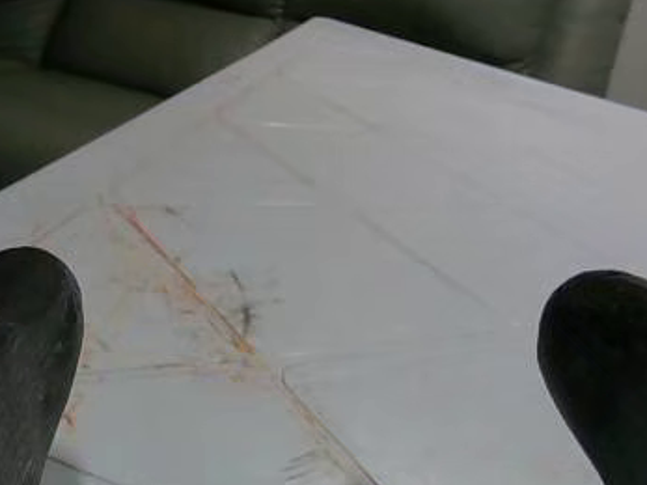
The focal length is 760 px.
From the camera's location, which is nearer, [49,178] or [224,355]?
[224,355]

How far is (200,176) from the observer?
1.217ft

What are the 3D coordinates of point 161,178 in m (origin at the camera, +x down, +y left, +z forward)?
(-0.031, 0.078, 0.358)

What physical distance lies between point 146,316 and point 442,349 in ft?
0.354

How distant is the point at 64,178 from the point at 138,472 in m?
0.179

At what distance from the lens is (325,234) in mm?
348

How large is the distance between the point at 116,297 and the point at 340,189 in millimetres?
173

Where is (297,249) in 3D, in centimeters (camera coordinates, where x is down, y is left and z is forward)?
(0.3, 1.2, 32.6)

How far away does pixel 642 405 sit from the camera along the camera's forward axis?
0.085 metres

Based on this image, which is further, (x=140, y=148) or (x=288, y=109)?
(x=288, y=109)

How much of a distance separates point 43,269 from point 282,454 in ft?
0.428

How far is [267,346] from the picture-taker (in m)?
0.254

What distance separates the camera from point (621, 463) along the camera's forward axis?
0.290ft

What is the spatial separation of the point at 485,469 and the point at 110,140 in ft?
0.825

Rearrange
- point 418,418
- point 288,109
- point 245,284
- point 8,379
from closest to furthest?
point 8,379
point 418,418
point 245,284
point 288,109

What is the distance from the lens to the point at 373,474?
0.696 ft

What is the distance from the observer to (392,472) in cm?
21.5

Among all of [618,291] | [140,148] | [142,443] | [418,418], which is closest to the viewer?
[618,291]

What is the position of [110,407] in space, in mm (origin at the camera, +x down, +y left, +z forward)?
(46, 59, 206)

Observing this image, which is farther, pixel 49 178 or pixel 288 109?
pixel 288 109

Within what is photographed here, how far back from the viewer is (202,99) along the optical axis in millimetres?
488

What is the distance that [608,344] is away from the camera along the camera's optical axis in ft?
0.298

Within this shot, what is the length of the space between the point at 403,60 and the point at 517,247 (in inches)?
16.50
